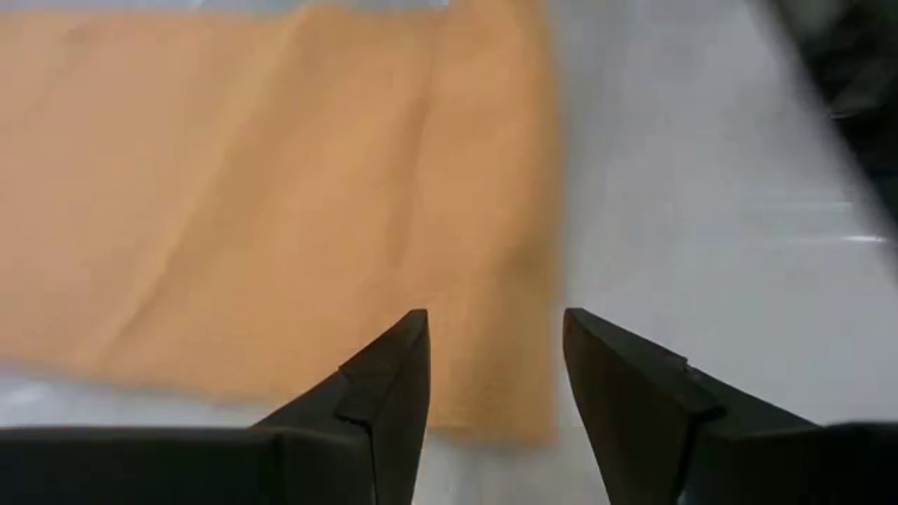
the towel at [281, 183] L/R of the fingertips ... left
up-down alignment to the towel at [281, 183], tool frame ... 1.3cm up
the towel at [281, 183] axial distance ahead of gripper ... 12.7cm
